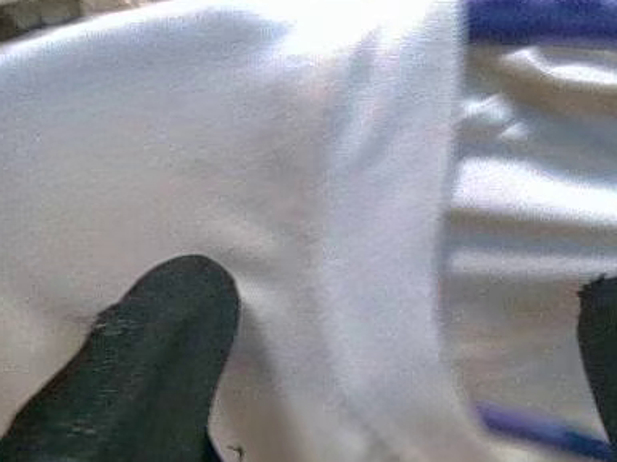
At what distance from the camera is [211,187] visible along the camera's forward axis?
0.357 feet

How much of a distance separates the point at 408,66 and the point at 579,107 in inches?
1.18

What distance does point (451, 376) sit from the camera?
117 mm

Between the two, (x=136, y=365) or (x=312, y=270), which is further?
(x=312, y=270)

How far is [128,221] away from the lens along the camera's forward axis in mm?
113

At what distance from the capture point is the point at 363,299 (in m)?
0.111

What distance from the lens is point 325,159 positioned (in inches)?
3.88

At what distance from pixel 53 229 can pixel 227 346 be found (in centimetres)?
4.2

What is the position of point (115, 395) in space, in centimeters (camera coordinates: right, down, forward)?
(-1.9, 1.6, 6.5)

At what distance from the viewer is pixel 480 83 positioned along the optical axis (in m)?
0.105

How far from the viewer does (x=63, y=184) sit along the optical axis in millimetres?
111

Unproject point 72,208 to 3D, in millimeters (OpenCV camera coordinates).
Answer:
(-40, -4, 113)

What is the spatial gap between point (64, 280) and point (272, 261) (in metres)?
0.037

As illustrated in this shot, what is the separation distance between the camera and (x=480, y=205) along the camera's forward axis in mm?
111

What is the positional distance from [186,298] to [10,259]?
5.1cm

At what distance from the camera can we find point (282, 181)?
0.103m

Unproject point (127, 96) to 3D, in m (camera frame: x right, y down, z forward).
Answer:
(-0.028, -0.021, 0.105)

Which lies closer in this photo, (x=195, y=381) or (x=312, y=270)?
(x=195, y=381)

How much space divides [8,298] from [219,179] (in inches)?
1.79

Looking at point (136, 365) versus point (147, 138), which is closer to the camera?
point (136, 365)

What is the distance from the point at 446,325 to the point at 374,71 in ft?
0.161
